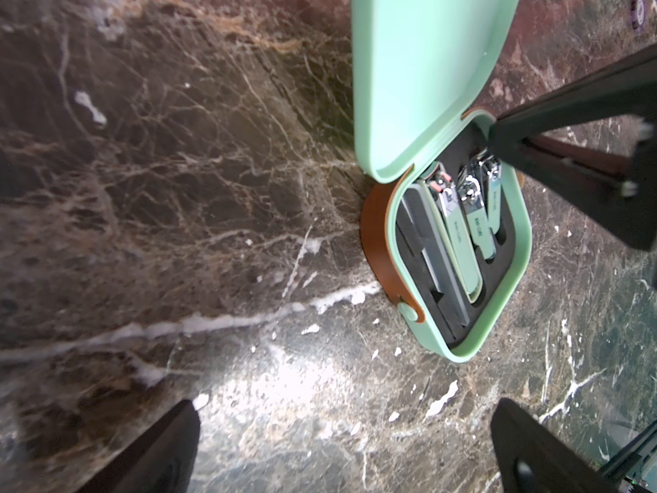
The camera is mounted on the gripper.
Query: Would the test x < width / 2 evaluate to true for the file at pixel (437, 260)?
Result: no
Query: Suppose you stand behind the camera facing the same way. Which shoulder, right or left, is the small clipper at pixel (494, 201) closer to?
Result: right
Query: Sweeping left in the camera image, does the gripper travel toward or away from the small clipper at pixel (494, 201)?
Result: away from
